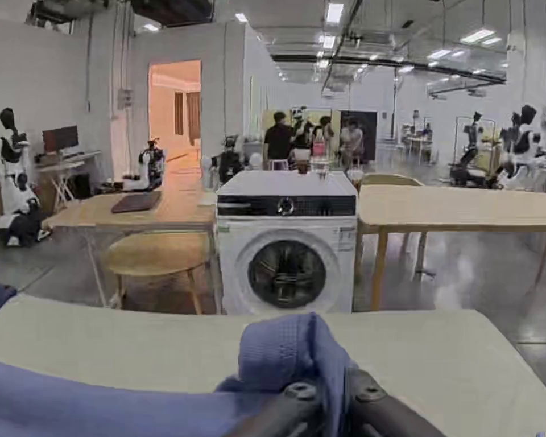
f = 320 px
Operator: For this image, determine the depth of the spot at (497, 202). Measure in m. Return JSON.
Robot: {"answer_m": 1.51}
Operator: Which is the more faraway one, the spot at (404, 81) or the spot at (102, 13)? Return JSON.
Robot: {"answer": "spot at (404, 81)"}
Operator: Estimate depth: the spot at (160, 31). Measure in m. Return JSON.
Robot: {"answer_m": 5.51}
